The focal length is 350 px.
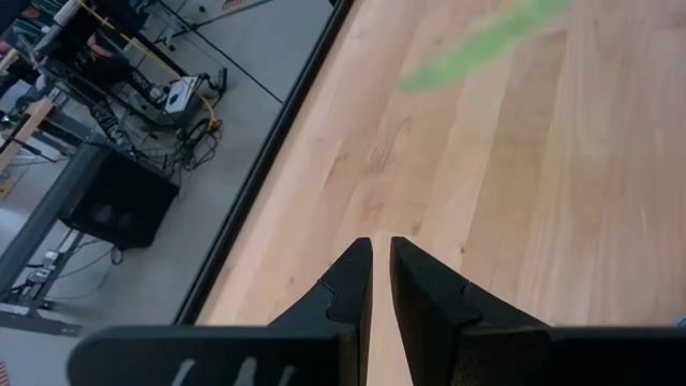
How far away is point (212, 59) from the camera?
2986 mm

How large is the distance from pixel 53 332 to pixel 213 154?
145.1 cm

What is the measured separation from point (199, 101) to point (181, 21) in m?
1.198

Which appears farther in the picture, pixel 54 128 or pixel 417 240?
pixel 54 128

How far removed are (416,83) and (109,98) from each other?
275.2cm

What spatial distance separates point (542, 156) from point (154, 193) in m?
2.341

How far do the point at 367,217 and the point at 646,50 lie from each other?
29.3cm

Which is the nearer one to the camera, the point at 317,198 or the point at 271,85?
the point at 317,198

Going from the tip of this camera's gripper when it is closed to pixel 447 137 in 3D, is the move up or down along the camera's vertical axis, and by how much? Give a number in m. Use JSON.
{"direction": "up", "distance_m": 0.081}

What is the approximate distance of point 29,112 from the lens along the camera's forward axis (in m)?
1.866

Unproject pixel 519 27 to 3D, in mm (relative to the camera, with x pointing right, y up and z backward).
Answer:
(197, 192, -391)

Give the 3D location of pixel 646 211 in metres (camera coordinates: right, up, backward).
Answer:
(0.216, -0.011, -0.246)

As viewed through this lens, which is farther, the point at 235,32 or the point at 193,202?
the point at 235,32

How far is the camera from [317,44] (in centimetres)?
58.2

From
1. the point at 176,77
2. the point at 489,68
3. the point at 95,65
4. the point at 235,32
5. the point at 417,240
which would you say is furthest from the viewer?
the point at 235,32

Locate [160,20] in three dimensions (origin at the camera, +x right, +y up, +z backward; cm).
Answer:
(-169.4, 160.3, -313.6)

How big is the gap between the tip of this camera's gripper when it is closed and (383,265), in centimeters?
23.1

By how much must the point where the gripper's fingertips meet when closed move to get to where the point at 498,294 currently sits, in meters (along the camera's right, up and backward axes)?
(0.110, -0.058, -0.161)

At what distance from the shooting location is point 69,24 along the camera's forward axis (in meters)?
1.760

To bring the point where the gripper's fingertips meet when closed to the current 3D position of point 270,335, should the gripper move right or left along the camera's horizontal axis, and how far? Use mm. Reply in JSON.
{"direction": "left", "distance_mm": 18}

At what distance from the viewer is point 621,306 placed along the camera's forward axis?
228 millimetres

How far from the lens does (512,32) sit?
0.391 metres

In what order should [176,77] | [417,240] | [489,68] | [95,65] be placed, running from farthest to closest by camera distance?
[176,77] → [95,65] → [489,68] → [417,240]

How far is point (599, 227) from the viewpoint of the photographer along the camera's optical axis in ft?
0.840

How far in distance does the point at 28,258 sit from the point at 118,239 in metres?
0.517

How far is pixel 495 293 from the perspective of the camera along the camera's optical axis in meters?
0.272

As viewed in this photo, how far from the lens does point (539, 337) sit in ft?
0.120
